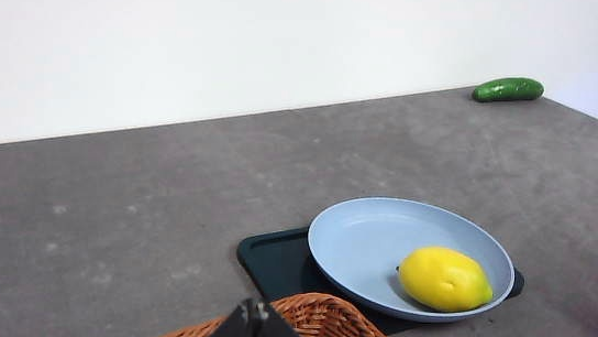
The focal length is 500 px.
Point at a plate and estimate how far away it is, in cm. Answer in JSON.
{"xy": [360, 238], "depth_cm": 56.7}
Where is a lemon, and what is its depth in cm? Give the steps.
Position in the image: (440, 276)
Opposite edges: (445, 248), (445, 311)
Size in pixels = 311 - 248 = 63 px
True size ≈ 5.8 cm
Depth = focal length * true size / size in pixels = 500 * 5.8 / 63 = 46.0 cm
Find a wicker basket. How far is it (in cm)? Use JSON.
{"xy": [328, 323], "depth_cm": 39.0}
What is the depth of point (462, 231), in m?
0.566
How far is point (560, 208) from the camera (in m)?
0.670
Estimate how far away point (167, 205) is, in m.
0.611
